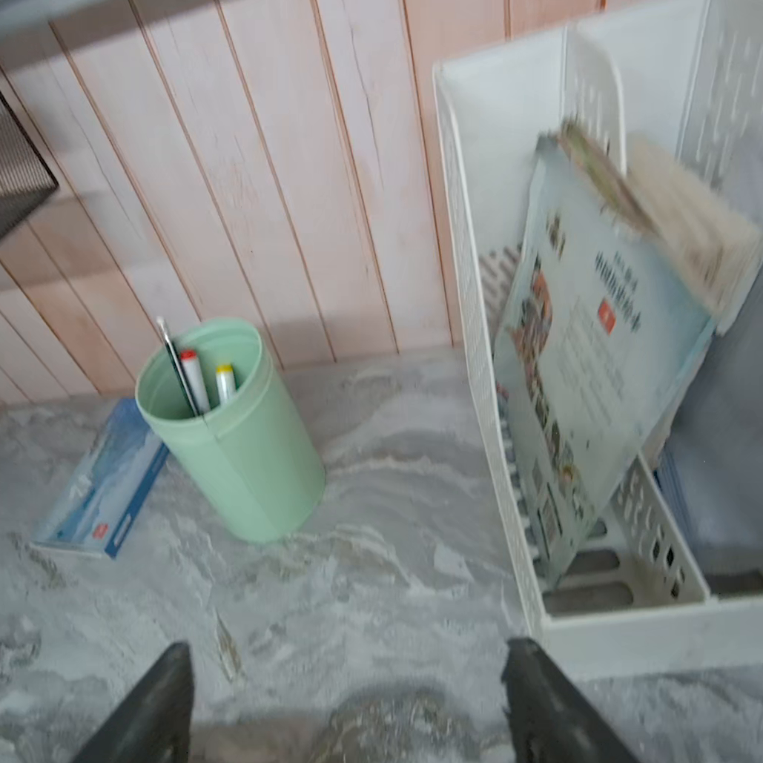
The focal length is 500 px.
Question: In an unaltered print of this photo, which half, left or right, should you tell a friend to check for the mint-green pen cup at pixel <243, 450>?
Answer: Left.

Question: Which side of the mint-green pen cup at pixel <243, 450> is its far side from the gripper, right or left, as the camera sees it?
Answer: Left.

